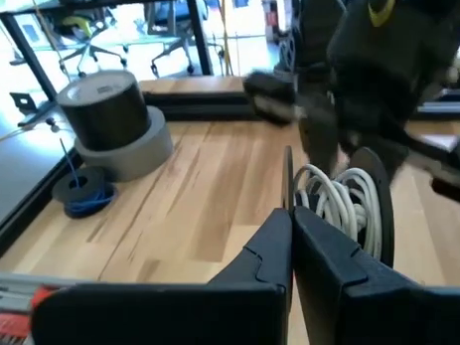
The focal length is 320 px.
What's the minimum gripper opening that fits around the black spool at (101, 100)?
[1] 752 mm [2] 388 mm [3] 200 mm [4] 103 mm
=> 4
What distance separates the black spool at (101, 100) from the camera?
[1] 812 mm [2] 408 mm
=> 2
